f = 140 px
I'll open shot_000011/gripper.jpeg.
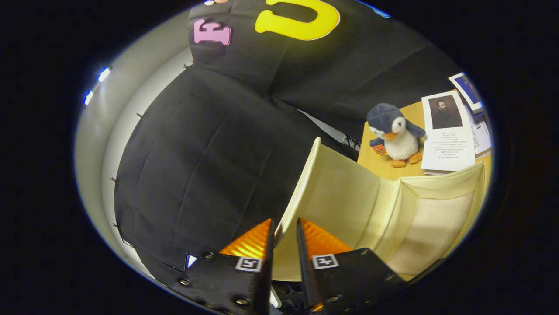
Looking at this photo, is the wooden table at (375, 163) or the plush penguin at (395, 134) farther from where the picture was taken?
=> The wooden table.
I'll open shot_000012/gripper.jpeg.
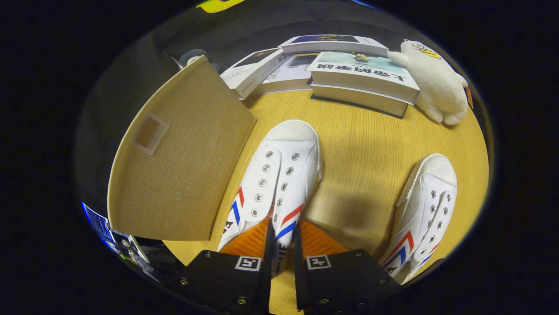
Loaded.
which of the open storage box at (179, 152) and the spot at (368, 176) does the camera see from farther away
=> The spot at (368, 176).
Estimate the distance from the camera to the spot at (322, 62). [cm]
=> 17.5 centimeters.
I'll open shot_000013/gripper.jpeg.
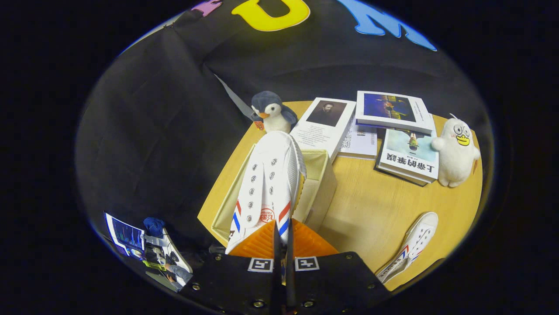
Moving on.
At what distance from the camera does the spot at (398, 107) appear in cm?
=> 29.7 centimeters.
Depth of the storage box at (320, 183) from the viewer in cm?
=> 23.6 centimeters.
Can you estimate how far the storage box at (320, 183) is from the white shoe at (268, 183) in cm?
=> 12.0 centimeters.
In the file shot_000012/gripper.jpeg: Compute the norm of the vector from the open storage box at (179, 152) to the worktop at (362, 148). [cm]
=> 23.0 centimeters.
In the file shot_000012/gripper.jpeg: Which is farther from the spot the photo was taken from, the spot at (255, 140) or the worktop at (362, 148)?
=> The spot at (255, 140).
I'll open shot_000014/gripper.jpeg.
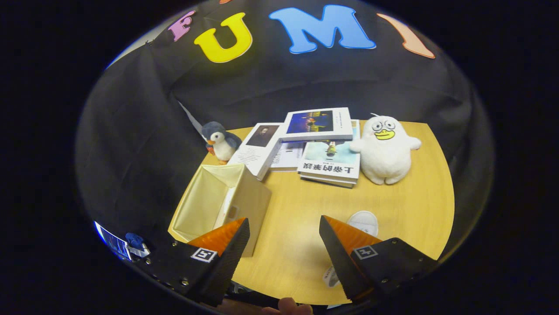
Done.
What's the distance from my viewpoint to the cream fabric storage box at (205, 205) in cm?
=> 43.8 centimeters.
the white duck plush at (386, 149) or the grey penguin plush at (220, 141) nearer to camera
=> The white duck plush.
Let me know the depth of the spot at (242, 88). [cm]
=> 64.7 centimeters.
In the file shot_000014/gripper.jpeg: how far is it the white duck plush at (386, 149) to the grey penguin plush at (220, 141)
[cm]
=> 57.6 centimeters.
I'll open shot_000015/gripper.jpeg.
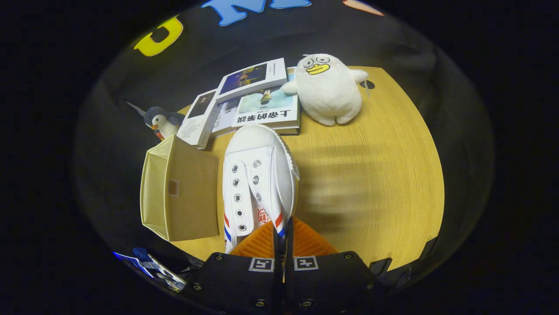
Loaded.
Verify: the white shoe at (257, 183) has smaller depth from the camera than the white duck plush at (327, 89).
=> Yes.
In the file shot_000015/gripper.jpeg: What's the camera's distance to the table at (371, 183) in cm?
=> 27.9 centimeters.
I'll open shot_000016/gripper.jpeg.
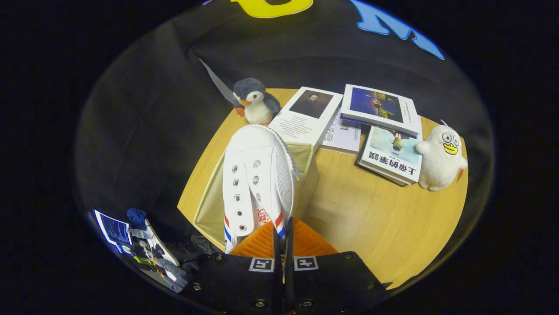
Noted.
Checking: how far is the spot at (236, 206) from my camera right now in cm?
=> 12.6 centimeters.
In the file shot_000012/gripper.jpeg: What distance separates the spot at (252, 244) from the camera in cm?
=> 8.9 centimeters.
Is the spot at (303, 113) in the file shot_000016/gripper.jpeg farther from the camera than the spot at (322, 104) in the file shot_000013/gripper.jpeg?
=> No.
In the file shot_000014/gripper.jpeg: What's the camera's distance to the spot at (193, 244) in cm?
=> 7.7 centimeters.
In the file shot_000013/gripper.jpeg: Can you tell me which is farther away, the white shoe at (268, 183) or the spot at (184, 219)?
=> The spot at (184, 219).
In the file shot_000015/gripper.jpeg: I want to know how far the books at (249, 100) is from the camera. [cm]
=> 36.0 centimeters.
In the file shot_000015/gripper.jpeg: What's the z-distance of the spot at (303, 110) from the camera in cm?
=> 38.0 centimeters.
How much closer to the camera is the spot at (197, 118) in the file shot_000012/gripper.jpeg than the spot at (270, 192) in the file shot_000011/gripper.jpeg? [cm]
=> 70.2 centimeters.
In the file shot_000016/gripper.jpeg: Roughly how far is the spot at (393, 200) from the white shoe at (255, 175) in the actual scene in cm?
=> 39.0 centimeters.
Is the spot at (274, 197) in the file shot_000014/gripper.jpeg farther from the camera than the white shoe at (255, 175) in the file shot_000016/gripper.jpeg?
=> Yes.
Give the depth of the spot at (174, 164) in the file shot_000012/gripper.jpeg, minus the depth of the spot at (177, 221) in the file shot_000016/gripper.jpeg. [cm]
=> -70.1 centimeters.
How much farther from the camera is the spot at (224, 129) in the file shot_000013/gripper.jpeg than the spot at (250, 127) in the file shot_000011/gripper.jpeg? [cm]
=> 13.1 centimeters.
